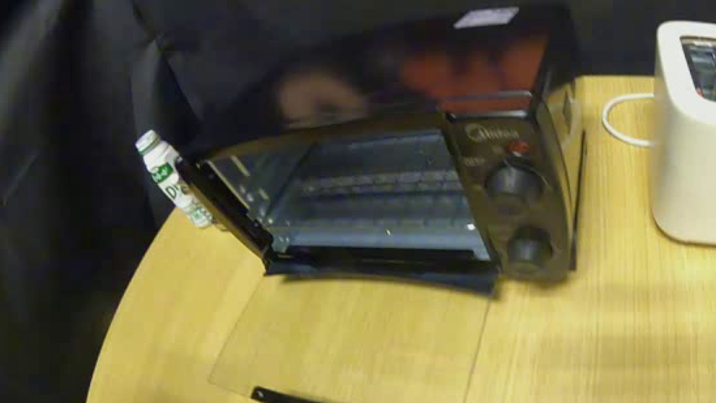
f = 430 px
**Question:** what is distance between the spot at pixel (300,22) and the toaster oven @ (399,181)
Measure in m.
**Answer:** ~0.519 m

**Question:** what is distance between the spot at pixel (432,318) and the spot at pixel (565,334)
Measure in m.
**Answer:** ~0.116 m

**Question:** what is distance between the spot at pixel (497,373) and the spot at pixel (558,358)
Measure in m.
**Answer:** ~0.050 m

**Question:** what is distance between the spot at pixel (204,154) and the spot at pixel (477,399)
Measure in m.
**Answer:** ~0.326 m

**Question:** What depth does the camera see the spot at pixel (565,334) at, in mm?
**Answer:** ~286 mm

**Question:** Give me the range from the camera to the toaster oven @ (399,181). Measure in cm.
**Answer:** ~43.8 cm

